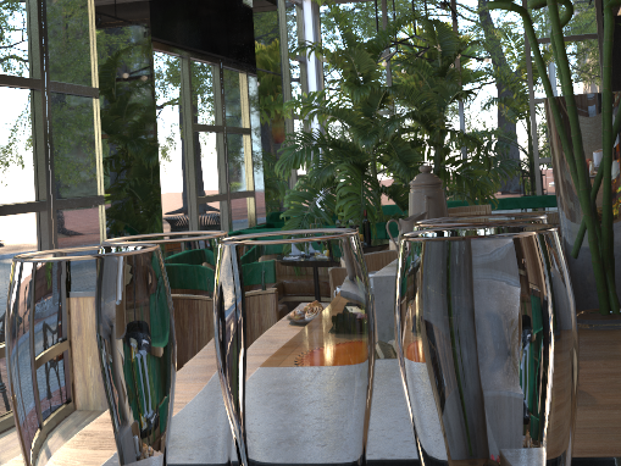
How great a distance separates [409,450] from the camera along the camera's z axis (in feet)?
3.19

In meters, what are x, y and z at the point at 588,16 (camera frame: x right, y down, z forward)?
(3.76, -2.91, 14.36)

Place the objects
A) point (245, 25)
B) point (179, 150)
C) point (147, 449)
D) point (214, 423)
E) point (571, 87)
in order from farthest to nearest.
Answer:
point (245, 25)
point (179, 150)
point (571, 87)
point (214, 423)
point (147, 449)

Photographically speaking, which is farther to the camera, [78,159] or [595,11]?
[595,11]

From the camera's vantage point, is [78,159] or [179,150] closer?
[78,159]

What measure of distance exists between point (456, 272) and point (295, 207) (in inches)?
408

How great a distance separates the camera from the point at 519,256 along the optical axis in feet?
1.95

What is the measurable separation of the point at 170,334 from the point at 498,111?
1439cm

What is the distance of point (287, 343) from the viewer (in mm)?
671

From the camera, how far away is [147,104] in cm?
806

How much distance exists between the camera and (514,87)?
1465 centimetres

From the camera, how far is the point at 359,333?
2.26ft

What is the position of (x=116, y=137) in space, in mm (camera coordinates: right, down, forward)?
(-1342, -664, 7485)

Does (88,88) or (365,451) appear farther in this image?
(88,88)

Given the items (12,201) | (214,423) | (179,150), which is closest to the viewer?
(214,423)

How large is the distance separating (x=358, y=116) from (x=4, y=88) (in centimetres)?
506

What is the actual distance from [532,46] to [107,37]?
5.36 meters

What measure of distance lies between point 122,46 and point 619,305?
5.81 metres

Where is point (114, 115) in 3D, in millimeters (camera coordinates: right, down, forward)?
(-1358, -813, 7455)

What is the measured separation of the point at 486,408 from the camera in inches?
23.4

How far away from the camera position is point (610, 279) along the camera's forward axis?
2.38m

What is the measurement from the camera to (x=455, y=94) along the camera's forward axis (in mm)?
10990

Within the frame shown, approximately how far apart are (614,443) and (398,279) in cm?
99
